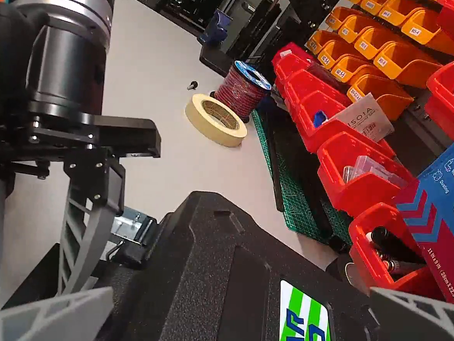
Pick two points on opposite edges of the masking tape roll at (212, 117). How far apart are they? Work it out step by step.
True span ~ 11.1 cm
Edges: (188, 102), (243, 139)
Span in pixels = sqrt((243 - 188)**2 + (139 - 102)**2) = 66 px
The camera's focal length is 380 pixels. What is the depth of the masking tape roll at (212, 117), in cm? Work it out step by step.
Distance from the camera = focal length * true span / span in pixels = 380 * 11.1 / 66 = 63.9 cm
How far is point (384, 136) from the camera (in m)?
0.708
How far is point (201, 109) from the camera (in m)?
0.626
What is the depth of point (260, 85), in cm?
71.9
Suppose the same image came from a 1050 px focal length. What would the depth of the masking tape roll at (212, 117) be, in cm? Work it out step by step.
Distance from the camera = focal length * true span / span in pixels = 1050 * 11.1 / 66 = 176.6 cm
